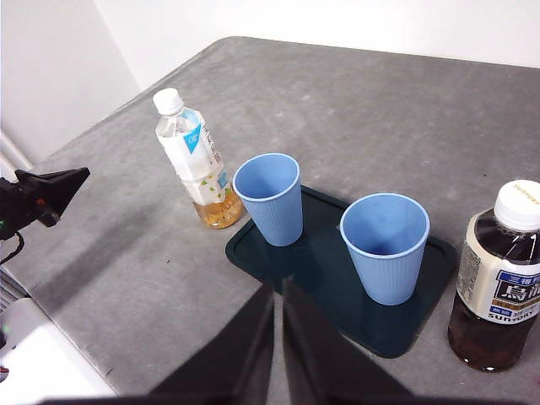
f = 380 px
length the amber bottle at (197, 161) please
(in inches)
Roughly 8.3 inches at its longest.
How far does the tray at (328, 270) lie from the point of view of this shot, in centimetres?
Maybe 47.0 centimetres.
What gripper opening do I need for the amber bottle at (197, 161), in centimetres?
Around 5.9 centimetres across.
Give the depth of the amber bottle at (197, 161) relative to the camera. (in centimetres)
It's 48.3 centimetres away.
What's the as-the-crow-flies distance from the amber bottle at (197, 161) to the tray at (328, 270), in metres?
Straight line: 0.214 metres.
